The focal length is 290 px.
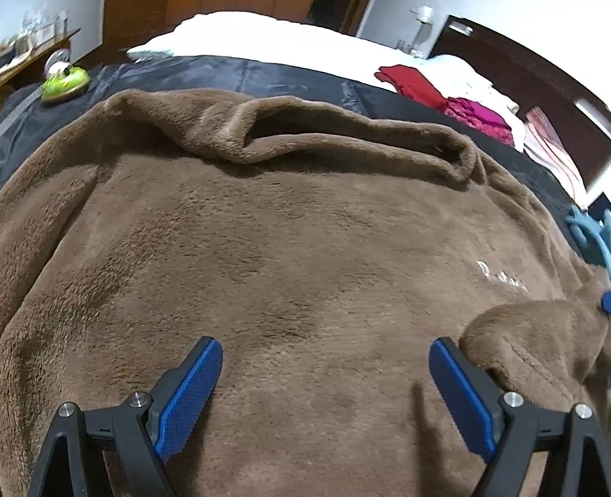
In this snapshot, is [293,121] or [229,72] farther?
[229,72]

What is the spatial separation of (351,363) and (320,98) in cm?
31.6

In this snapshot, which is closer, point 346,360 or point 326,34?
point 346,360

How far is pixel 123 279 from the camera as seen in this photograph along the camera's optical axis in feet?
0.372

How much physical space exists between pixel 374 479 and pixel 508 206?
0.292 meters

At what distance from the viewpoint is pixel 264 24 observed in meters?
1.157

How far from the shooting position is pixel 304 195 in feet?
0.584

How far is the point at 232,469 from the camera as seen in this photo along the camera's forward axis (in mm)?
80

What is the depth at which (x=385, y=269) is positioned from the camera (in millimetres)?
156

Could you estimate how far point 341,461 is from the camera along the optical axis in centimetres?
8.9

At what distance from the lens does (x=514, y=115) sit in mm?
1147

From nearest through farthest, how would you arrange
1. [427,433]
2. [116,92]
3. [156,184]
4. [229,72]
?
[427,433]
[156,184]
[116,92]
[229,72]

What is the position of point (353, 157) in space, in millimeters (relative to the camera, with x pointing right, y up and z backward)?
(35, 69, -205)

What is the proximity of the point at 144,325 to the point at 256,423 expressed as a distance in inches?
2.46

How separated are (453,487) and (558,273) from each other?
248 millimetres

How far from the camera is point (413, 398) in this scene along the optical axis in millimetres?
111

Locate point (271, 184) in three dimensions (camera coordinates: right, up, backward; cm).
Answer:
(-2.2, 4.1, -17.7)

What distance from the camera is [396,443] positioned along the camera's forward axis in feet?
0.316

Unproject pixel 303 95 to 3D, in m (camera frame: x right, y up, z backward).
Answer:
(-0.005, 0.191, -0.316)

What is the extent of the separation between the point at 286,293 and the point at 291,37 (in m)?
1.382

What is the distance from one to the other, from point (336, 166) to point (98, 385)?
20.0 centimetres

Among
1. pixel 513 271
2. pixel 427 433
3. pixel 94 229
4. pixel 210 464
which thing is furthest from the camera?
pixel 513 271

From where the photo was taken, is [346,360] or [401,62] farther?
[401,62]
